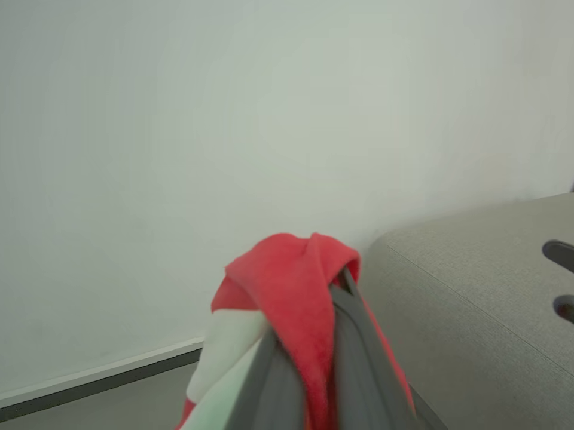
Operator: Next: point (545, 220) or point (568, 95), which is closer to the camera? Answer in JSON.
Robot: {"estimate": "point (545, 220)"}
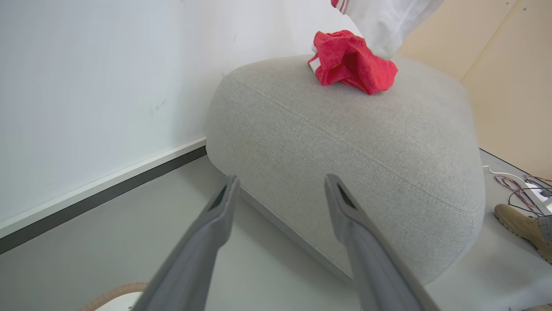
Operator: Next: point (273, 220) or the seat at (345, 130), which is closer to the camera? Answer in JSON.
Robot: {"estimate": "seat at (345, 130)"}
